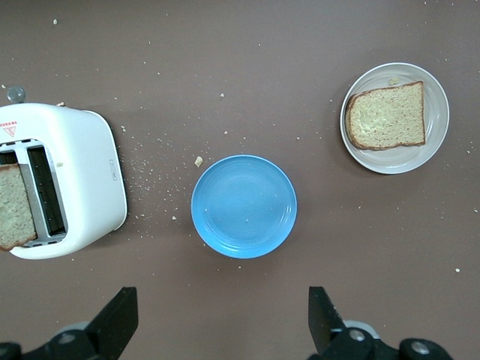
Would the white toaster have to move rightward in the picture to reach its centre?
Yes.
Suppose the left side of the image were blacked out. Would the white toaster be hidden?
Yes.
